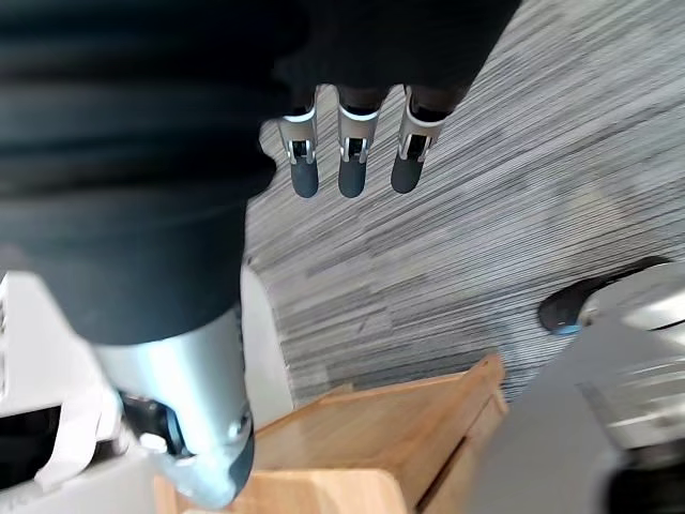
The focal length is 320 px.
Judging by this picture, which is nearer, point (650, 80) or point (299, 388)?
point (650, 80)

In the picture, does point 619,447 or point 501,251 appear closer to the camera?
point 619,447

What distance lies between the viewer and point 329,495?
0.916 ft

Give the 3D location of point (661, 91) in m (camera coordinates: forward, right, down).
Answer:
(0.497, 0.521, -0.283)

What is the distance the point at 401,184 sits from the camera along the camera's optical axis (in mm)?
174

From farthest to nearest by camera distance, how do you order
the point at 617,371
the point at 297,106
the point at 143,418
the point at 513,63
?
the point at 513,63, the point at 617,371, the point at 297,106, the point at 143,418

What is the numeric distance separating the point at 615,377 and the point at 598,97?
589mm

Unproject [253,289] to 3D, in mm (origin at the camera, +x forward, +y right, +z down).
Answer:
(935, -234, 58)

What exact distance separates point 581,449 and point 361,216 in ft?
2.265

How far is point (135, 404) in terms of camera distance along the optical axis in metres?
0.073

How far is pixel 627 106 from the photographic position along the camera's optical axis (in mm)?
522

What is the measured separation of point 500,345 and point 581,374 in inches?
18.87

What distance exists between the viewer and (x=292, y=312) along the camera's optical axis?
0.935 m

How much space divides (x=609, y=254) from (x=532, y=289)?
0.417ft

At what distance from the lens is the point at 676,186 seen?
0.491 m

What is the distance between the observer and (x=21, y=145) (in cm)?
4.2

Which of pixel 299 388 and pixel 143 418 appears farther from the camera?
pixel 299 388

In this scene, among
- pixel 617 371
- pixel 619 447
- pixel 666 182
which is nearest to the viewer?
pixel 619 447

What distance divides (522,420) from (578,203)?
0.539 metres

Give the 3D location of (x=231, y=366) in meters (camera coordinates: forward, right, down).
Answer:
(0.078, -0.025, 0.024)

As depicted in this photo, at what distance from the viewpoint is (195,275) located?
6.1 centimetres

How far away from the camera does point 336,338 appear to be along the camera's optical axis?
845 mm

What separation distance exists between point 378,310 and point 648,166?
54.4cm
